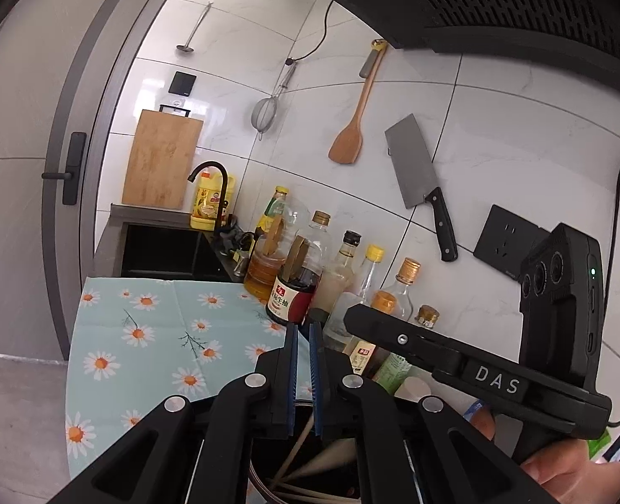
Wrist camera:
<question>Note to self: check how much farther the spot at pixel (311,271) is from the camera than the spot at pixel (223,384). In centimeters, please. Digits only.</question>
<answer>19.3</answer>
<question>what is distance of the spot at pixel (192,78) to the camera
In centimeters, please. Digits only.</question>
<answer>73.0</answer>
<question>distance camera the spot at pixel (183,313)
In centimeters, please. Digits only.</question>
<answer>46.9</answer>
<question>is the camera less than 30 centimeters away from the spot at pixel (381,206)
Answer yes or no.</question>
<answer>No.</answer>
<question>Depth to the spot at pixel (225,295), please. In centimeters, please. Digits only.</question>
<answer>59.3</answer>
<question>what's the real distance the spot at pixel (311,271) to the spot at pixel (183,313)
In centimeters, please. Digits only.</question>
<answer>28.0</answer>
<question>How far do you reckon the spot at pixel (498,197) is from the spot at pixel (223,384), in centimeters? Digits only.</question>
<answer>51.8</answer>
